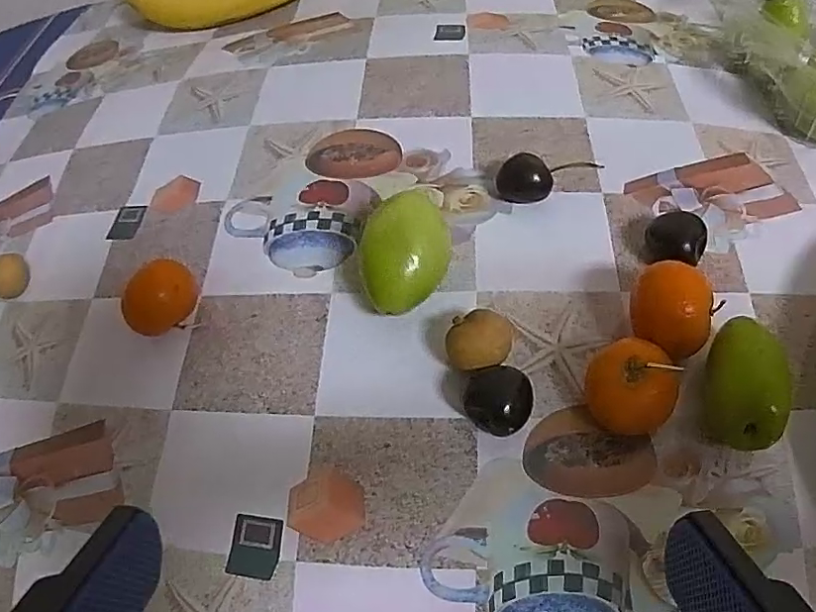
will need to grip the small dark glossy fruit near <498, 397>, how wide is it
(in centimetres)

Somewhere near 2.6 cm.

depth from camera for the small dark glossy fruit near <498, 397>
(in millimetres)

About 224 mm.

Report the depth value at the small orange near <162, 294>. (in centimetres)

That's 25.3 cm.

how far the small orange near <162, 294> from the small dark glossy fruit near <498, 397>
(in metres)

Around 0.150 m.

